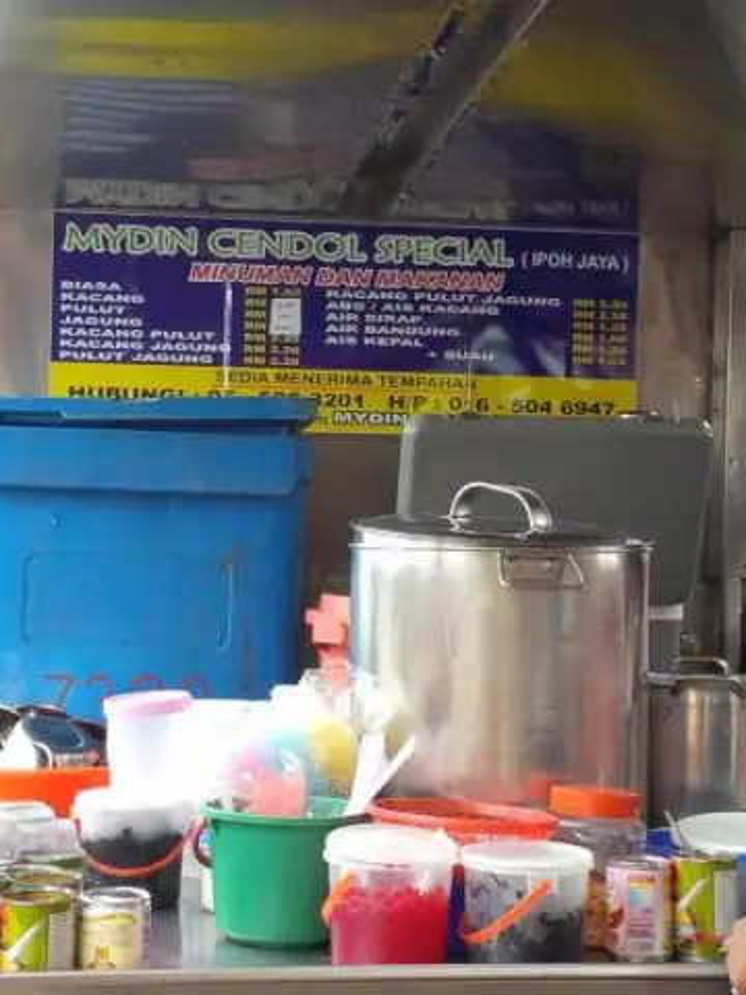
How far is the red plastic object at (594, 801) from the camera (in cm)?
183.9
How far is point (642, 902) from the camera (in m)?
1.70
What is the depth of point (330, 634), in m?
3.00
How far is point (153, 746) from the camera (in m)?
2.04
